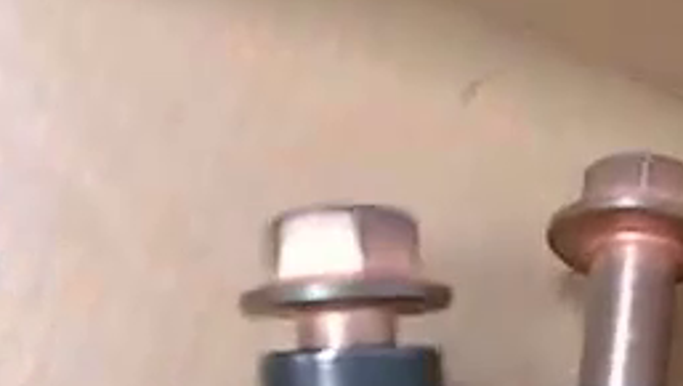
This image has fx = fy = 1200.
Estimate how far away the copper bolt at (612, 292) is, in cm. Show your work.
Actual size ~ 2.6 cm
Edges: (579, 367), (672, 161)
Size in pixels = sqrt((672 - 579)**2 + (367 - 161)**2) = 226 px
Depth = focal length * actual size / size in pixels = 1200 * 2.6 / 226 = 13.8 cm
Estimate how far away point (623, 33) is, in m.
0.156
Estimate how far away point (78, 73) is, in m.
0.151
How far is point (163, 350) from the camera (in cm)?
14.0
